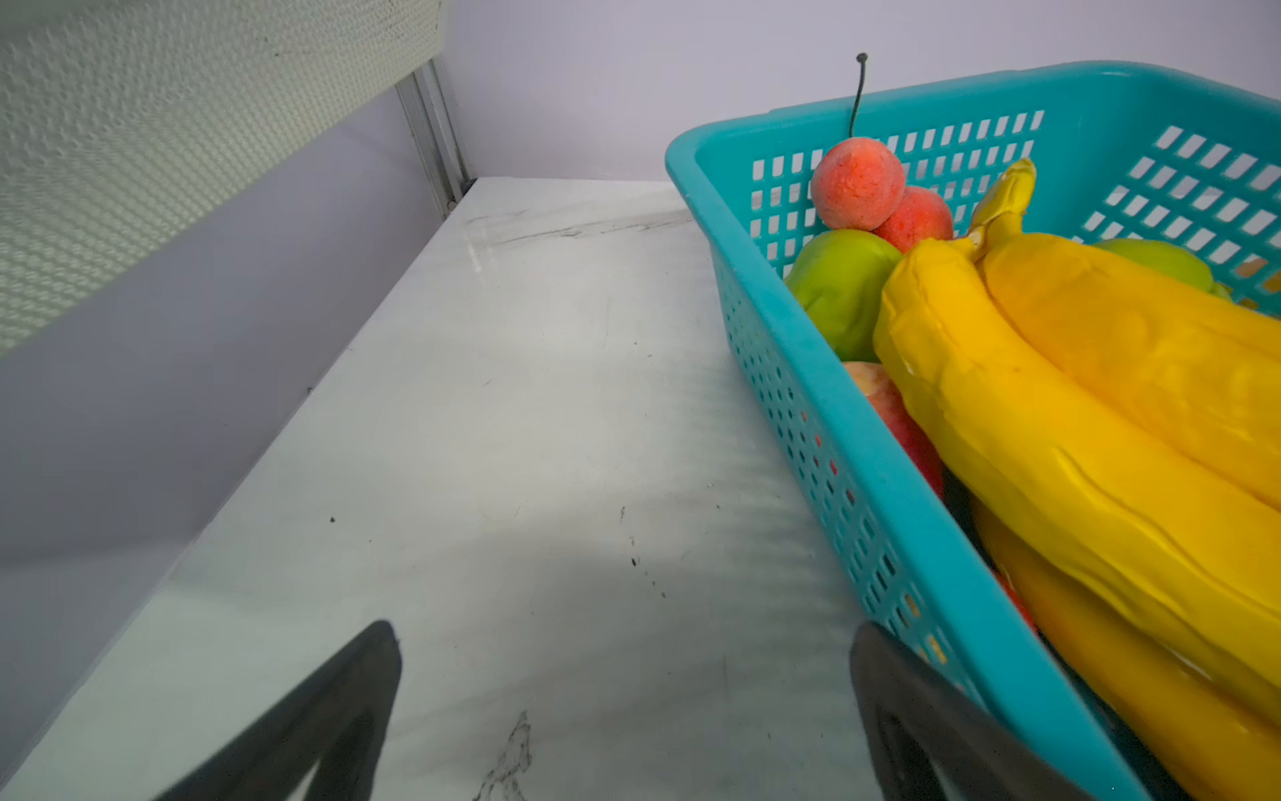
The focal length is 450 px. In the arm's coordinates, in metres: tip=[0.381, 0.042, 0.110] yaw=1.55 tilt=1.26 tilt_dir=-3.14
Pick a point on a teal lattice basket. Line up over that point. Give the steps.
Teal lattice basket: at (1154, 148)
Where the gripper would land: (641, 744)
Error right in the image ≈ 0.264 m
Error up in the image ≈ 0.206 m
Image right, in the arm's axes = (cos(yaw), sin(yaw)) = (cos(1.55), sin(1.55)) = (0.021, 1.000)
Image up, in the arm's axes = (-sin(yaw), cos(yaw)) = (-1.000, 0.021)
Move = error right × image right + error up × image up = 0.264 × (0.021, 1.000) + 0.206 × (-1.000, 0.021) = (-0.200, 0.268) m
New position = tip + move = (0.381, 0.042) + (-0.200, 0.268) = (0.181, 0.310) m
Length of the move = √((-0.200)² + 0.268²) = 0.334 m
Lined up to begin with (within 0.02 m)? 0.334 ≥ 0.02, so no
